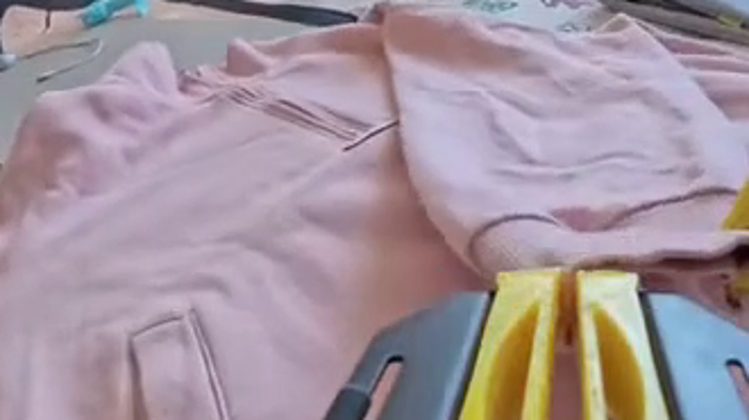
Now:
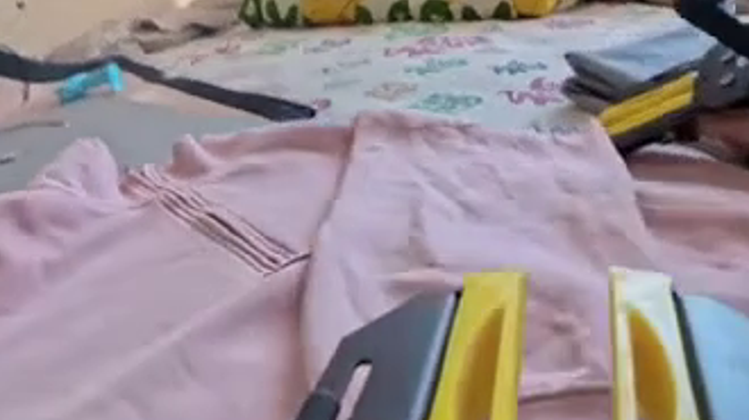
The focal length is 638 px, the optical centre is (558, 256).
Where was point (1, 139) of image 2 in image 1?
[32, 62]
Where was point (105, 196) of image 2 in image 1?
[170, 92]
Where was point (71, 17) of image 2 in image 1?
out of view
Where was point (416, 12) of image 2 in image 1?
out of view
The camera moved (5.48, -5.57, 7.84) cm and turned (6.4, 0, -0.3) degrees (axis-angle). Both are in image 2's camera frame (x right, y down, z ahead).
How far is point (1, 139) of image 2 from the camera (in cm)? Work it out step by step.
Match in image 1: (32, 62)
Lens distortion: too large to triangulate
Depth ≈ 116.3 cm
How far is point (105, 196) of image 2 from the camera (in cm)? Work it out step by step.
Match in image 1: (170, 92)
Lens distortion: too large to triangulate
Depth ≈ 65.3 cm
